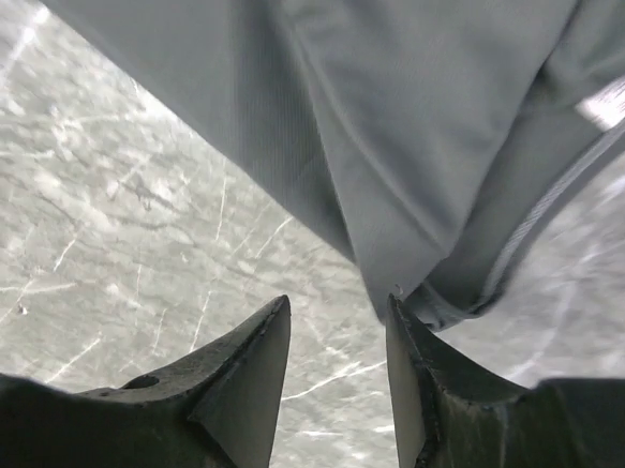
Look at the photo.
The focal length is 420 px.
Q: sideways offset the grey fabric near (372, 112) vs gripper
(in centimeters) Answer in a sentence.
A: The sideways correction needed to align the end effector with the grey fabric near (372, 112) is 1.3 cm to the right.
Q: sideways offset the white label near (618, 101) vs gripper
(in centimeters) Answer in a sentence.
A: The sideways correction needed to align the end effector with the white label near (618, 101) is 10.6 cm to the right.
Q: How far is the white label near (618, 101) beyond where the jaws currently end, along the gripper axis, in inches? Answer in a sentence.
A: The white label near (618, 101) lies ahead of the gripper tips, along the gripper axis, by 2.6 in.
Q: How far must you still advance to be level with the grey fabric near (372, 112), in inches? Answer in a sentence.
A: The fingertips would come level with the grey fabric near (372, 112) after a forward move of 2.5 in.
